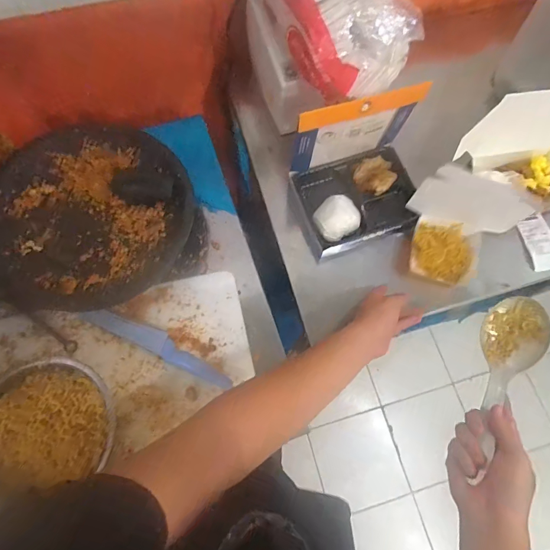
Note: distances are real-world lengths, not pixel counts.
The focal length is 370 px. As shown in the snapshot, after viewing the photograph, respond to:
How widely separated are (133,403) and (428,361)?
106.9cm

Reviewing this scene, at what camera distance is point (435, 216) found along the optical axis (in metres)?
0.655

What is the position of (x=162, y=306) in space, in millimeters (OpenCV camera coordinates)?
(-191, 53, 625)

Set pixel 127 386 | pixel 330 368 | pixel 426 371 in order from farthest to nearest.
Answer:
pixel 426 371
pixel 127 386
pixel 330 368

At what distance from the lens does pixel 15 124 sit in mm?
695

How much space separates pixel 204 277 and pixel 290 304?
16.1cm

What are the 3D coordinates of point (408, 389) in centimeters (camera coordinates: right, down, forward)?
(48.2, 41.0, 132.2)

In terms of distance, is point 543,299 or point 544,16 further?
point 543,299

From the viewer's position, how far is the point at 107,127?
0.834 metres

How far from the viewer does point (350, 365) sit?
18.57 inches

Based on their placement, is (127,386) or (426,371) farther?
(426,371)

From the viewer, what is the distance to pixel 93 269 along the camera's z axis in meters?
0.600

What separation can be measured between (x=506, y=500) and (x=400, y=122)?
1.833 ft

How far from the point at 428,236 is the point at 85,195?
2.007ft

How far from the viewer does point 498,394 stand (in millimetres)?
445

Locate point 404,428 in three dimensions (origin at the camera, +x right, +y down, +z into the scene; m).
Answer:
(0.459, 0.539, 1.297)

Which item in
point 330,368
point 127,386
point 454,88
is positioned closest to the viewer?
point 330,368

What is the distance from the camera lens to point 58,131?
769mm

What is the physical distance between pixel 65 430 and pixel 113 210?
0.350 m

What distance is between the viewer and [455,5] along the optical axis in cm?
83.3

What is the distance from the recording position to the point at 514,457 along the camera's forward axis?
15.53 inches

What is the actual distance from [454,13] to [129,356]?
103.5 centimetres

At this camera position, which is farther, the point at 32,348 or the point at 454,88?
the point at 454,88
